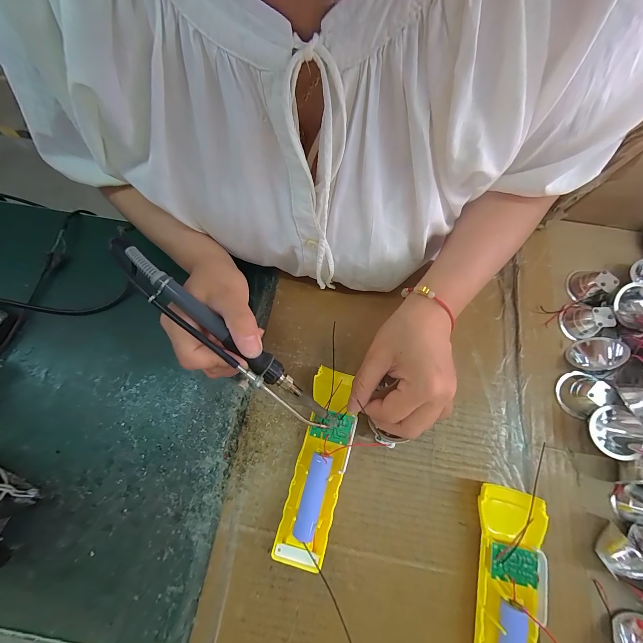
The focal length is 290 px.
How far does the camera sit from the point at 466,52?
0.449 ft

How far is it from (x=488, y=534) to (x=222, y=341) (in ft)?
0.859

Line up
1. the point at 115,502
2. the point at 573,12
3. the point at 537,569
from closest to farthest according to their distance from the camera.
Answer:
the point at 573,12
the point at 537,569
the point at 115,502

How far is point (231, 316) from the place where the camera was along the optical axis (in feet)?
0.713

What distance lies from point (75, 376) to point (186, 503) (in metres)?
0.168

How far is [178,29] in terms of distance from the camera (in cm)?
15.3

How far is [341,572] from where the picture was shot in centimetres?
23.8

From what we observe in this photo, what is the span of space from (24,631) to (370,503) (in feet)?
0.927

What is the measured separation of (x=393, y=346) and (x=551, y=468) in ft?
0.629

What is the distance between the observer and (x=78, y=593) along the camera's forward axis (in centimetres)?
22.8

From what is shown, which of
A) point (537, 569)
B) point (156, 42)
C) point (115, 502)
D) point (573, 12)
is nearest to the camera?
point (573, 12)

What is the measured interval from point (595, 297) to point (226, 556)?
0.421 metres

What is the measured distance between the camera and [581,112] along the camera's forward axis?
0.180 m

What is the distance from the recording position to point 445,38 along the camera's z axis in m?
0.138

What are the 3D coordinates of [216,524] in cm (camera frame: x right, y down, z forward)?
(-9.1, 17.7, 25.0)

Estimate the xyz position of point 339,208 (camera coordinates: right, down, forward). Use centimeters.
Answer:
(1.4, -8.5, 21.6)

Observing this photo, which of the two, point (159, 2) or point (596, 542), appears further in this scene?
point (596, 542)

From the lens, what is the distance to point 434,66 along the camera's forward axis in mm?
147

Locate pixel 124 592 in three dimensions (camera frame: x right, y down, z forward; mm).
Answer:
(-159, 219, 231)

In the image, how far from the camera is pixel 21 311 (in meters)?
0.294

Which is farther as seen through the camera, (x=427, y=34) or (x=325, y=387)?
(x=325, y=387)

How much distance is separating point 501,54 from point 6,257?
0.607 metres

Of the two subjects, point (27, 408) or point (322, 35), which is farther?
point (27, 408)
